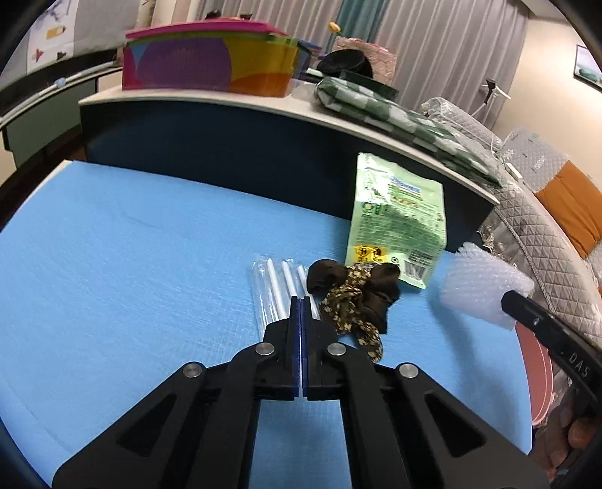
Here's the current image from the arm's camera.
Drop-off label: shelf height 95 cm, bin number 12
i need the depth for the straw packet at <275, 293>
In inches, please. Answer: The depth is 6.4 inches.
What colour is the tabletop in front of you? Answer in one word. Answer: Blue
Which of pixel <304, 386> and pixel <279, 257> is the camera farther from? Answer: I think pixel <279, 257>.
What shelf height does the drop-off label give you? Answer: 95 cm
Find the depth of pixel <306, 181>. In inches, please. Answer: Maybe 9.2 inches.
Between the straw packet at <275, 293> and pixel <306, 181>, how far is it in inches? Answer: I'd say 4.9 inches.
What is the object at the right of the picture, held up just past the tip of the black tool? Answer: It is a piece of clear bubble wrap.
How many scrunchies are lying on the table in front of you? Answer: Two scrunchies
